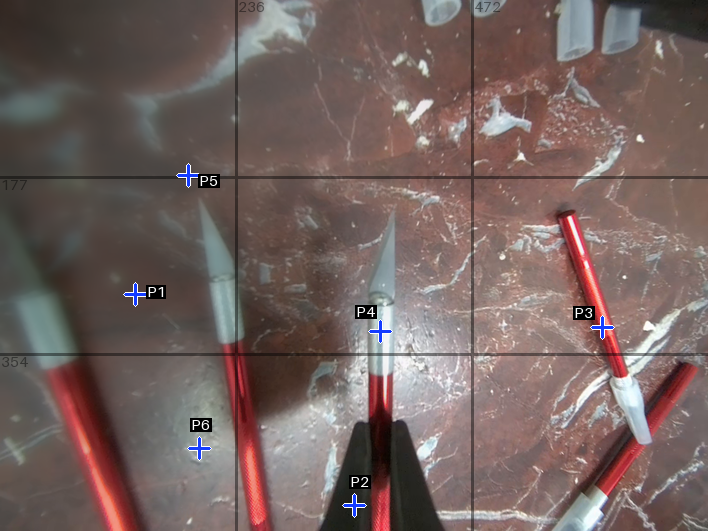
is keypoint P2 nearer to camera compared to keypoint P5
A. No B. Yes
B
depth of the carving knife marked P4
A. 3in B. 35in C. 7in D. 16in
A
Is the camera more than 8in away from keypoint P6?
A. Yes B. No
B
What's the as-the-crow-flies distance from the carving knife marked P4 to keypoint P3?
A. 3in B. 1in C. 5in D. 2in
C
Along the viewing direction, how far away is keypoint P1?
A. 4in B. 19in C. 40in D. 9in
A
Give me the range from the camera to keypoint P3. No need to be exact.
6in
